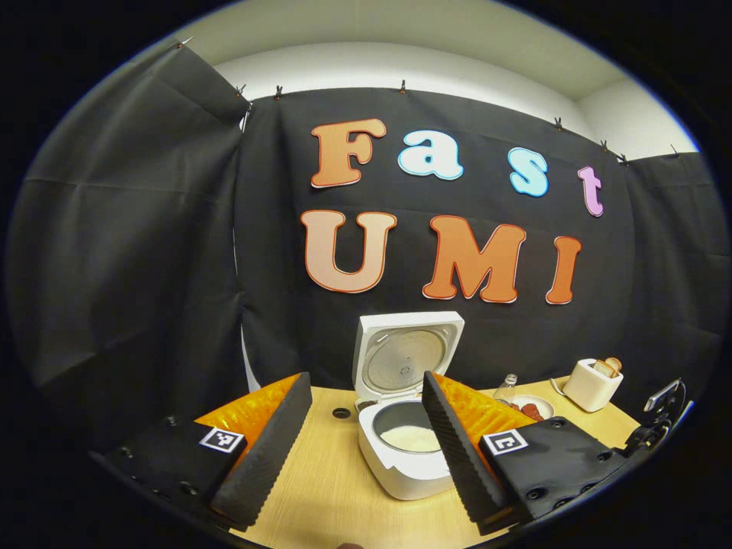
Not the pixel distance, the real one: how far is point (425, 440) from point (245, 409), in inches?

21.6 inches

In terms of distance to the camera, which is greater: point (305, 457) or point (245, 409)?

point (305, 457)

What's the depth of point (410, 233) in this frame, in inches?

31.6 inches

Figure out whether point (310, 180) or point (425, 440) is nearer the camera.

point (425, 440)

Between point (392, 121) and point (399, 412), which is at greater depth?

point (392, 121)

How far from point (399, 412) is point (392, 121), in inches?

42.7 inches

